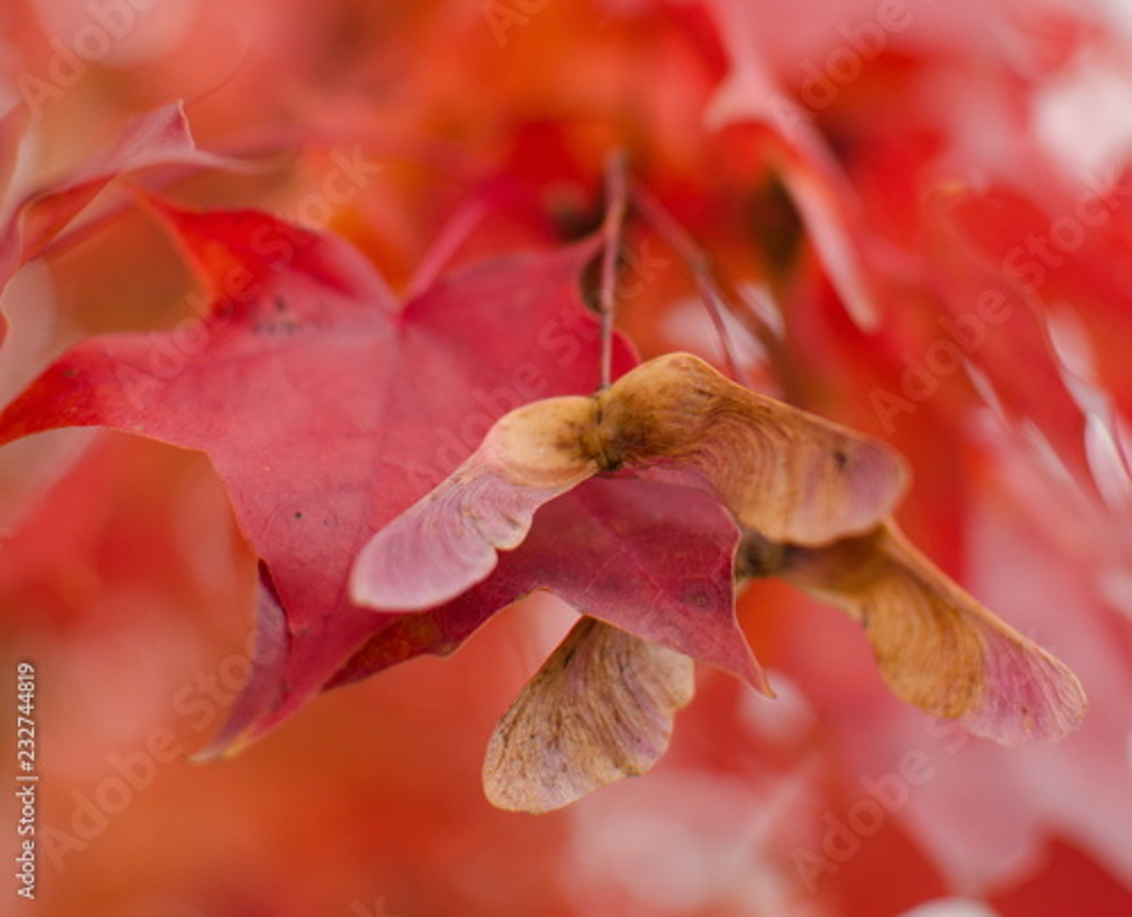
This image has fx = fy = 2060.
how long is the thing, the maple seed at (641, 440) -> around 0.038 meters
